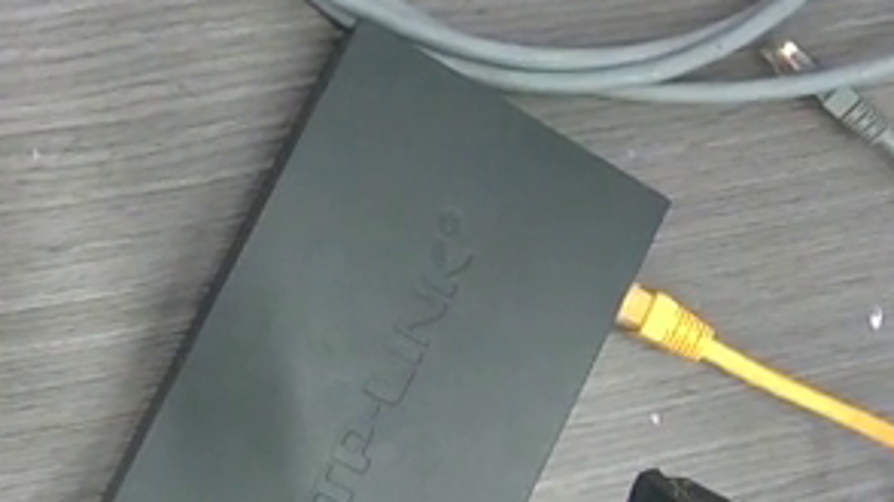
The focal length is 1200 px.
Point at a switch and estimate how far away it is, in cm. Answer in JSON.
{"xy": [384, 372], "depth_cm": 30.8}
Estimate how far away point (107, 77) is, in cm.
31.5
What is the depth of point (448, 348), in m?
0.312
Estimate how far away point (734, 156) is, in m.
0.356
